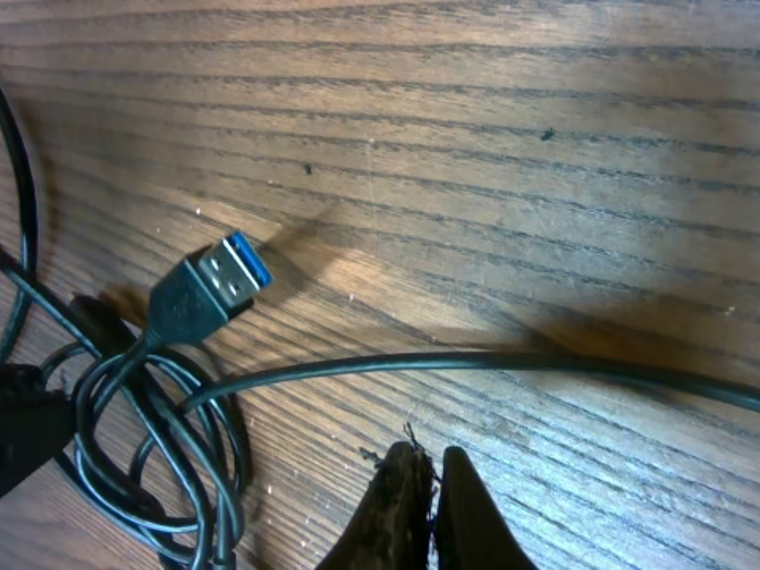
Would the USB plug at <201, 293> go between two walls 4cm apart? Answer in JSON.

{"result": true}

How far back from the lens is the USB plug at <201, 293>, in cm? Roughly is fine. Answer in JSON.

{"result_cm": 10}

